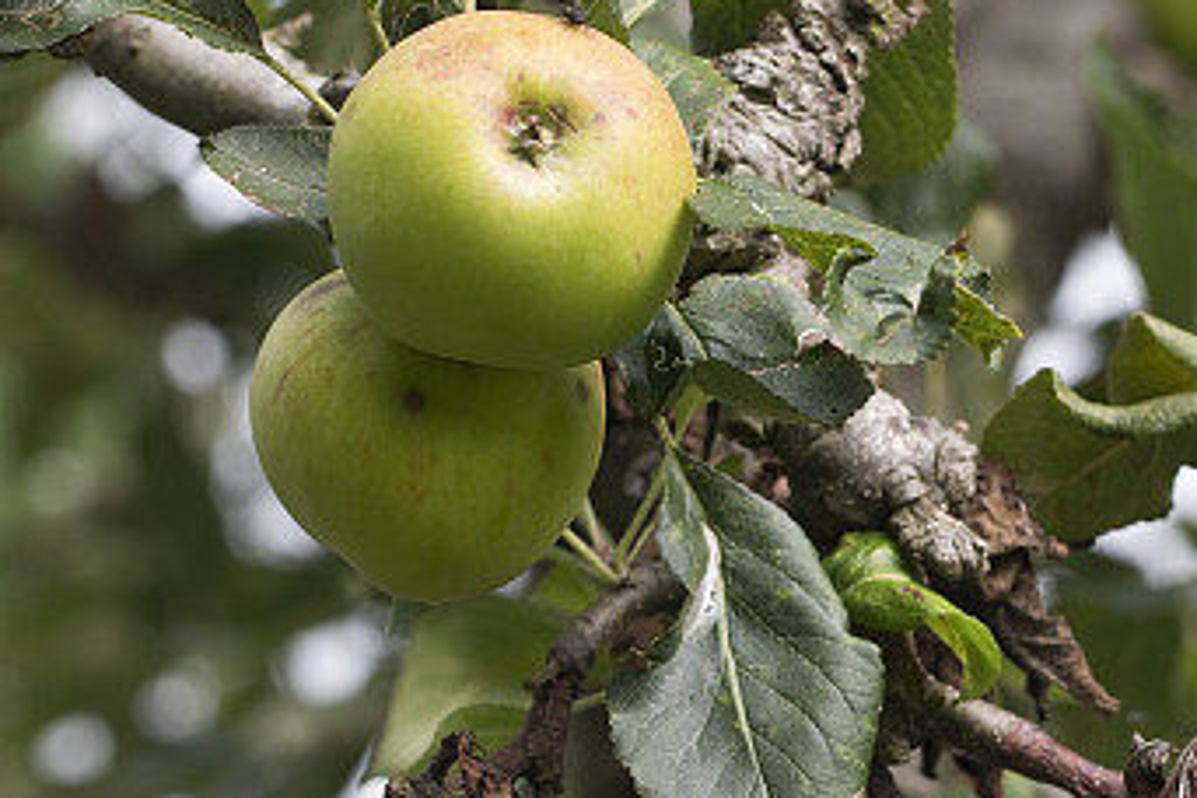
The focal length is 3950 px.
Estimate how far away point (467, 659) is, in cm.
83.1
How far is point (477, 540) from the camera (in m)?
0.716
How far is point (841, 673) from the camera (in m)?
0.702
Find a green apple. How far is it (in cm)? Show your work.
Pixel: (509, 190)
Endpoints: (334, 138), (684, 243)
Apparent size = sqrt((684 - 334)^2 + (243 - 138)^2) = 365 px
Real size ≈ 6.3 cm
Depth = focal length * real size / apparent size = 3950 * 6.3 / 365 = 68.2 cm
